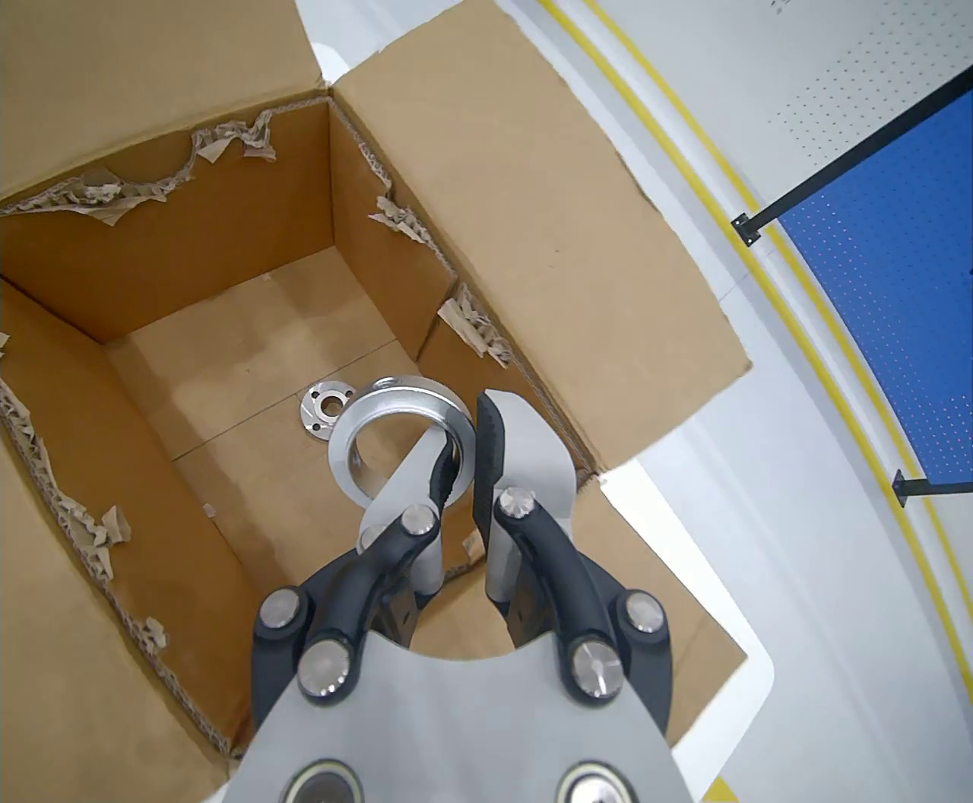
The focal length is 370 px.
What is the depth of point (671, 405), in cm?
22.7
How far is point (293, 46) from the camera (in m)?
0.21
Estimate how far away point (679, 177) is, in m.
1.57
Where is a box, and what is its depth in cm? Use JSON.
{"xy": [221, 230], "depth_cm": 26.7}
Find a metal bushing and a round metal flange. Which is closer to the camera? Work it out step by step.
Metal bushing: pixel (420, 397), depth ≈ 12.0 cm
Round metal flange: pixel (325, 397), depth ≈ 32.8 cm
Comparison: 12.0 < 32.8
Closer: metal bushing
